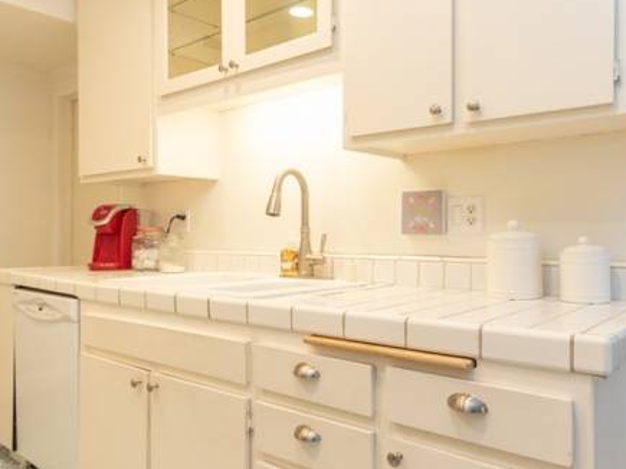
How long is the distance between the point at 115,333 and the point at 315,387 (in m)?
0.88

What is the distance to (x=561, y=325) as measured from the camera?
1006 mm

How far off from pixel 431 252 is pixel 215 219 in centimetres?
120

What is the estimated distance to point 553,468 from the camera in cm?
92

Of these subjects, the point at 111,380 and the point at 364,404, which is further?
the point at 111,380

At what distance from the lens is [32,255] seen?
3791mm

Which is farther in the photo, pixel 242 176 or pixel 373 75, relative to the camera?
pixel 242 176

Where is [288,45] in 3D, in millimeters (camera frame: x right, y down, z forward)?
(-73, -618, 1814)

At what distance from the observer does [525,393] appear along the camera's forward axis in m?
0.95

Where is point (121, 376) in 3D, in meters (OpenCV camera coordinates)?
(-0.61, 0.46, 1.84)

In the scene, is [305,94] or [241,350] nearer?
[241,350]

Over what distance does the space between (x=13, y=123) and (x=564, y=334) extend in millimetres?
3726

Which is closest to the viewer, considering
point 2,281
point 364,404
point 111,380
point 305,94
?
point 364,404

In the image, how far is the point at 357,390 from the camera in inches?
46.7

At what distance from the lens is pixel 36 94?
12.4ft

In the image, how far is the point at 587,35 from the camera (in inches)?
46.4

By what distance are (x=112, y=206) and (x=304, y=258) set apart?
1.22m

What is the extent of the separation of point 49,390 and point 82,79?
4.82 feet

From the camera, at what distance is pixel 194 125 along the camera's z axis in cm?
254

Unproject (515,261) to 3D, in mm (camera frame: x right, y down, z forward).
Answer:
(548, 72, 1430)

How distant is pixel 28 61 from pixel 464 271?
318 cm

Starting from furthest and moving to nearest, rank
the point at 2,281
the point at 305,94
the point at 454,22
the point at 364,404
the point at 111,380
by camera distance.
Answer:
the point at 2,281 → the point at 305,94 → the point at 111,380 → the point at 454,22 → the point at 364,404

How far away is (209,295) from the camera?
1575mm
